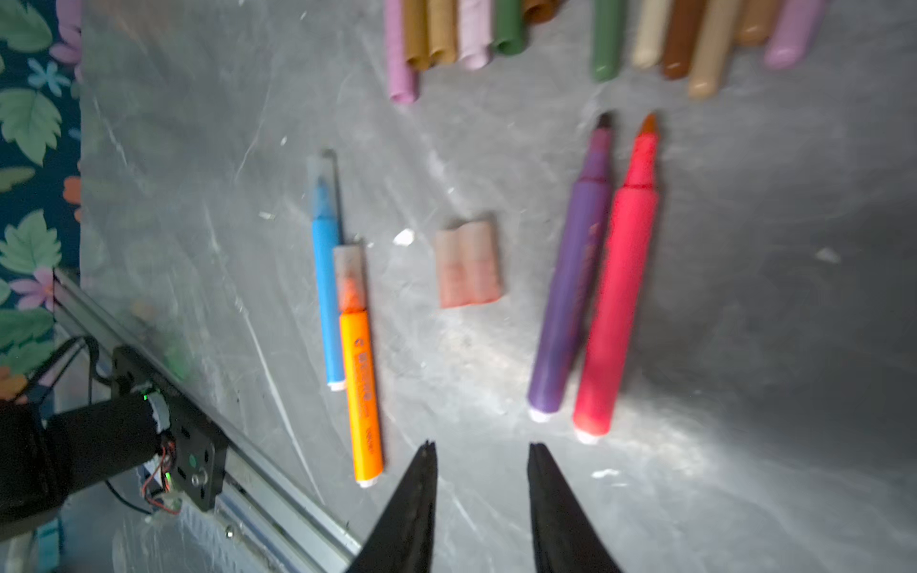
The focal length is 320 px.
### Judging by the picture, is the red marker at (638,197) right of the gripper or left of it?
[A] right
[B] left
A

### Which direction, right or left, gets the blue pen at (320,165) over to the purple marker at (590,197)?
[A] right
[B] left
A

### Considering only the image, should the orange pen at (348,255) be slid left or right to align with the gripper?
[A] right
[B] left
A

### Which is it in the photo: is the orange pen at (348,255) up or down from the blue pen at (320,165)?
[A] down
[B] up
A

### Destination is the blue pen at (320,165). Moving the purple marker at (590,197) there: closer to the camera or farther from the camera?
[A] closer
[B] farther
B

